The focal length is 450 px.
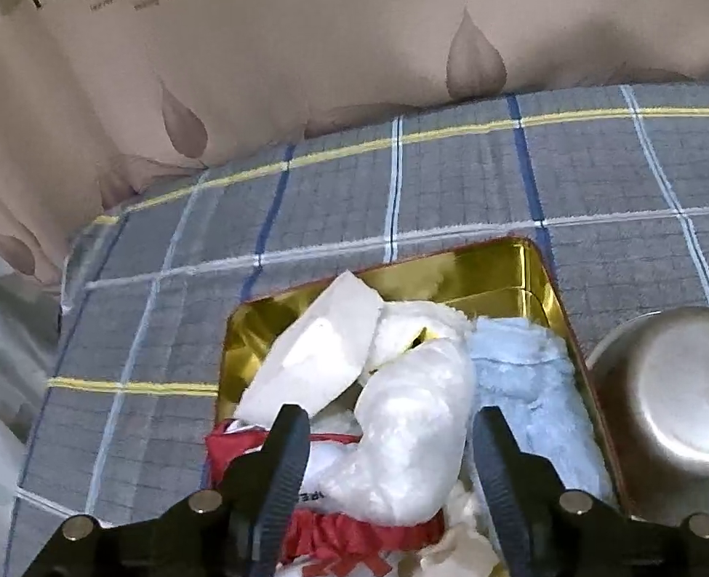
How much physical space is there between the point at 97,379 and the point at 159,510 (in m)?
0.141

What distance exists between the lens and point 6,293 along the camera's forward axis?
62.7 centimetres

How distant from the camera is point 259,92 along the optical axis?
0.378 m

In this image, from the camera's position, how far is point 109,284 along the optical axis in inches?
15.63

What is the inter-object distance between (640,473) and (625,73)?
339mm

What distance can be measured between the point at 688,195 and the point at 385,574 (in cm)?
30.9

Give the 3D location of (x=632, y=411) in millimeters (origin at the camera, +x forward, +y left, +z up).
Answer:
(159, -118, -53)

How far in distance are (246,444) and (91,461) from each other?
0.191 metres

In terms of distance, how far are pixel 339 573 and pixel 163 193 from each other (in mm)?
434

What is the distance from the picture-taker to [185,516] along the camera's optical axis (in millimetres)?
72

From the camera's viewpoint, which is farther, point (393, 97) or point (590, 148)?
point (393, 97)

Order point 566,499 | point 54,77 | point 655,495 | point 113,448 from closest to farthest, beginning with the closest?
point 566,499
point 655,495
point 113,448
point 54,77

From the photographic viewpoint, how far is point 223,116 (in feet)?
1.321

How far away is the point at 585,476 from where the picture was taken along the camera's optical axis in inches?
5.84

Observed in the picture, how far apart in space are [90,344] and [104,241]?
0.495 feet

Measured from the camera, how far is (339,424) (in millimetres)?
187

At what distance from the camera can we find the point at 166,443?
0.881ft

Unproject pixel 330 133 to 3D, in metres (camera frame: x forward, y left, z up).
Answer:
(0.409, 0.024, 0.148)

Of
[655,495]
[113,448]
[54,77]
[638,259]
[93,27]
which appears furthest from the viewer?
[54,77]

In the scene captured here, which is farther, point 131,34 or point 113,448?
point 131,34

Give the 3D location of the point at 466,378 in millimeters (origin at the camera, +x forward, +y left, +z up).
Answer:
(159, -41, -33)

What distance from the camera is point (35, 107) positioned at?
35.6cm
